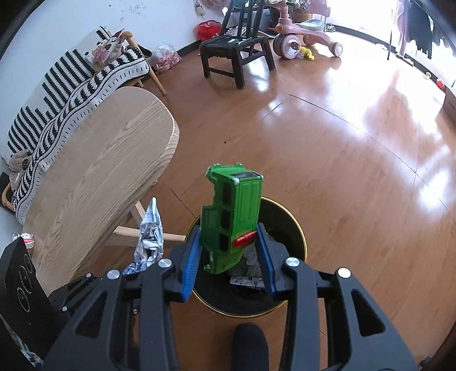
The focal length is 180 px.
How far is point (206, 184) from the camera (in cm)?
71.6
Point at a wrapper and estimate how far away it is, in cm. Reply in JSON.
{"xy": [151, 231], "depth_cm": 16.3}
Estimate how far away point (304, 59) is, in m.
1.054
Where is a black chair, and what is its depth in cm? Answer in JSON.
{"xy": [234, 54], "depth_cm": 80.3}
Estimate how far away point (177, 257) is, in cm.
8.5
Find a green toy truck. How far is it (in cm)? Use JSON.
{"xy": [234, 211], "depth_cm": 9.9}
